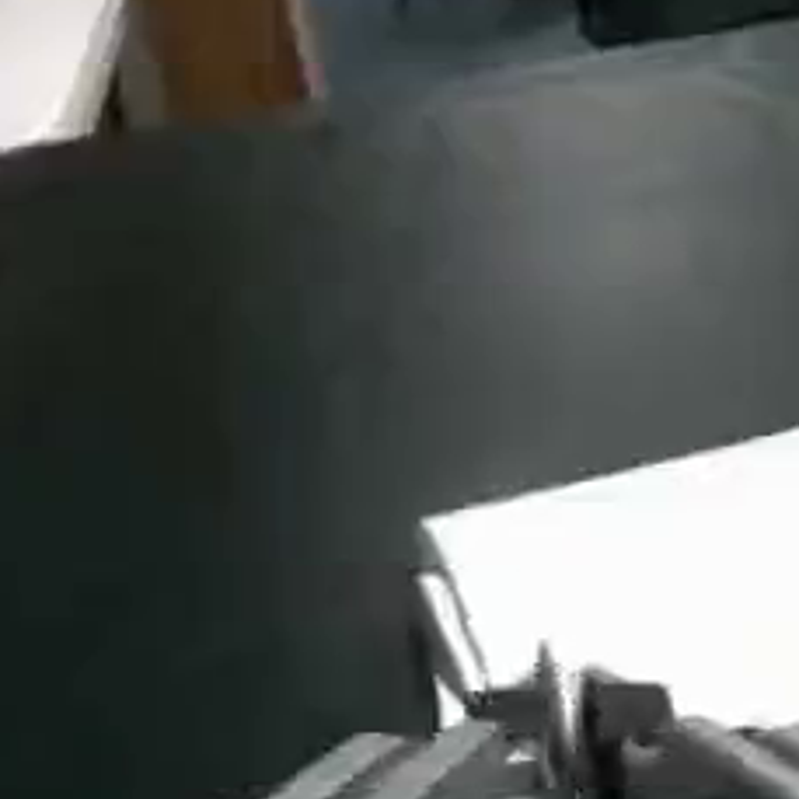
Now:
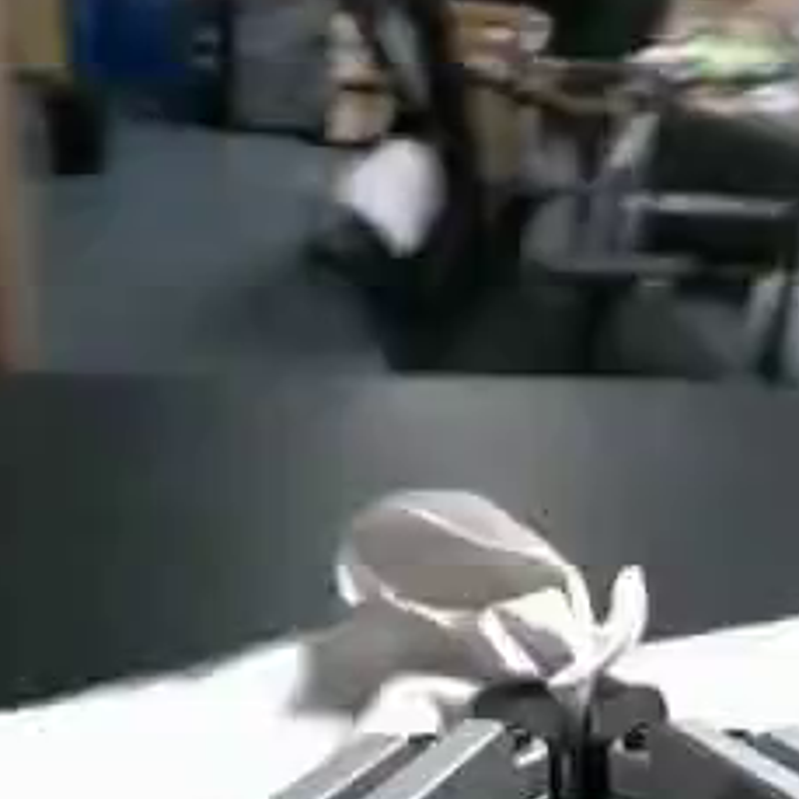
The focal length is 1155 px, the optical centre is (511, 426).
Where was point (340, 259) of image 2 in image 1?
out of view
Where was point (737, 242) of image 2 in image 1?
out of view
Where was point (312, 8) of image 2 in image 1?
out of view
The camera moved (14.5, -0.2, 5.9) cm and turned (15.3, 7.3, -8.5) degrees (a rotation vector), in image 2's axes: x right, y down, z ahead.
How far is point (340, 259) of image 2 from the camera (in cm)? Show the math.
In image 1: out of view, so can't triangulate
Depth ≈ 391.5 cm
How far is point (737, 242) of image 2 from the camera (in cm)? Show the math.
In image 1: out of view, so can't triangulate
Depth ≈ 399.9 cm
